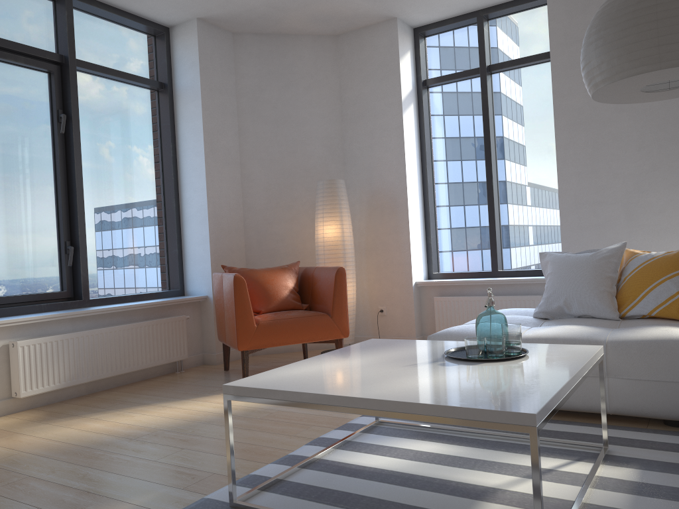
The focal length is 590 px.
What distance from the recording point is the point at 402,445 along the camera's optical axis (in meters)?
2.63

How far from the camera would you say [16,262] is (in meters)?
4.12

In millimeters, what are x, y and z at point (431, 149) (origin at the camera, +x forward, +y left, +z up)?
(5674, -886, 1014)

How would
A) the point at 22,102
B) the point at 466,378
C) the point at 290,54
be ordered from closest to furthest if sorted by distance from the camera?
the point at 466,378 → the point at 22,102 → the point at 290,54

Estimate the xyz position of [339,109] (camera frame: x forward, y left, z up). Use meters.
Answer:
(5.66, 0.00, 1.40)

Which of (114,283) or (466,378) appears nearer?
(466,378)

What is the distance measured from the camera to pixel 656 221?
4.25 m

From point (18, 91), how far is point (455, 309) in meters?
3.81

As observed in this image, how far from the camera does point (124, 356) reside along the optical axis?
434 cm

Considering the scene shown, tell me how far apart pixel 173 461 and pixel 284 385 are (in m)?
0.96

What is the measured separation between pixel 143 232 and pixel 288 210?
1.31 metres

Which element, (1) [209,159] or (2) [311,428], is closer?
(2) [311,428]

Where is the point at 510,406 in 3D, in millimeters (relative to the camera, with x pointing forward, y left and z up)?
(1584, -460, -410)

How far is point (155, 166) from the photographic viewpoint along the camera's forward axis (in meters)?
5.20

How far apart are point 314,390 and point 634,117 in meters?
3.58

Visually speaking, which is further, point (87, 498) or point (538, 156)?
point (538, 156)

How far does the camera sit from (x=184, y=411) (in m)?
3.51

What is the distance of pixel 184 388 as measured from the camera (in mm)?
4171

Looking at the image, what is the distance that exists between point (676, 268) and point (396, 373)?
196 cm

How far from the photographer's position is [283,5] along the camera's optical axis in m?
4.93

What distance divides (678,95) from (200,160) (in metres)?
3.72

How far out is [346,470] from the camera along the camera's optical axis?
2370mm

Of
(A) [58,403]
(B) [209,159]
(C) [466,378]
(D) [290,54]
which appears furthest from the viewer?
(D) [290,54]
